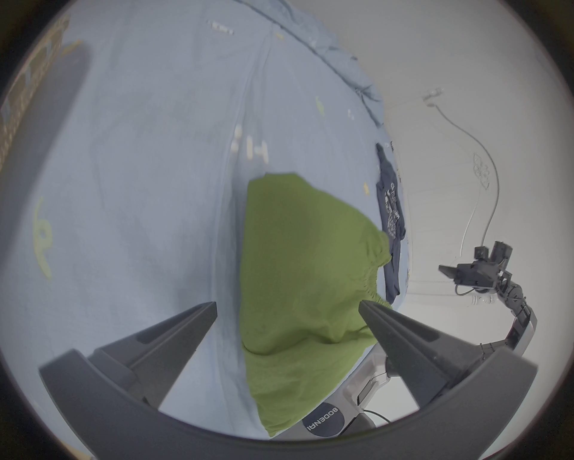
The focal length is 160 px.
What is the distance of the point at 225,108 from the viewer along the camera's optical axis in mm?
131

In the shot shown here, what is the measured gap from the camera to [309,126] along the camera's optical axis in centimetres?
22.8

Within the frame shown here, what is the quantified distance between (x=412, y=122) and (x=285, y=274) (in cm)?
137.7

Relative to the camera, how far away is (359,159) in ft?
1.21

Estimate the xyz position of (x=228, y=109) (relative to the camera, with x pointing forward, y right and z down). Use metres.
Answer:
(0.133, -0.063, -0.130)

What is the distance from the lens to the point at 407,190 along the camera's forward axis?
0.81 meters

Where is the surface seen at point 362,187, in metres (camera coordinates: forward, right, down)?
(0.354, 0.188, -0.106)

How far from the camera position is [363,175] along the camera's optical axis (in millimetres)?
376

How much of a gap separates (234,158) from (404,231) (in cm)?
75.1

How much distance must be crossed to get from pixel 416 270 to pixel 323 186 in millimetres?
900

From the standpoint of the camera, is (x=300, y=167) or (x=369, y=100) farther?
(x=369, y=100)

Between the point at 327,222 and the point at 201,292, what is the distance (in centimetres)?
12.6

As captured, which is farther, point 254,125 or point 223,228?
point 254,125

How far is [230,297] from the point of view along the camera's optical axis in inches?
4.85

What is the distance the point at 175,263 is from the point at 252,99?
0.657ft

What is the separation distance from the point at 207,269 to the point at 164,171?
85 mm

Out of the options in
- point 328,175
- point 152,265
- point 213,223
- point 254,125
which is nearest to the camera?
point 152,265

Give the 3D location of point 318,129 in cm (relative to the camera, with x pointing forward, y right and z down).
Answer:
(24.7, 5.7, -18.3)

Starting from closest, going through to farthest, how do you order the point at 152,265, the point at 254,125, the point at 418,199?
the point at 152,265
the point at 254,125
the point at 418,199

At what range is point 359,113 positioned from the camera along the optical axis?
474 millimetres

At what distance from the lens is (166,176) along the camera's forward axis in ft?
0.32

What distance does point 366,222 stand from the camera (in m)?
0.20

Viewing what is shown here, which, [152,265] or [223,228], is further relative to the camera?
[223,228]
